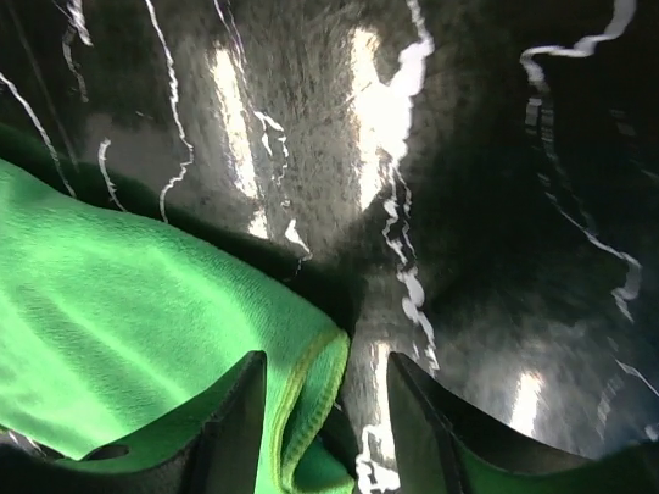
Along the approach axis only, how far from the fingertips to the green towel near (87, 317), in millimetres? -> 43 millimetres more.
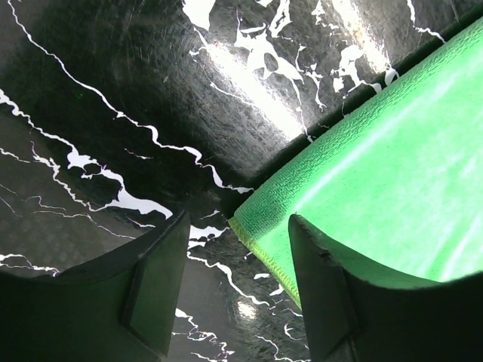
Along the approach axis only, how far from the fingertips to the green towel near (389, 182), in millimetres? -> 35 millimetres more.
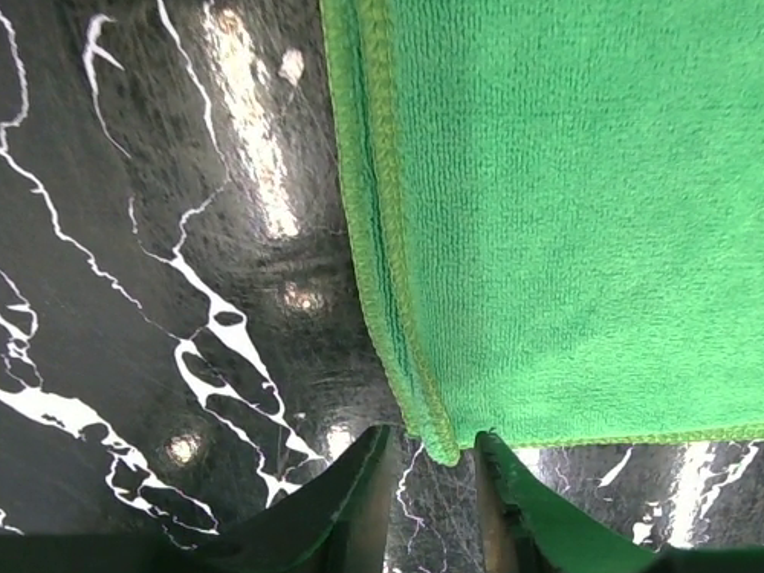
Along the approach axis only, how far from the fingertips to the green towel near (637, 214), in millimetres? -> 37 millimetres more.
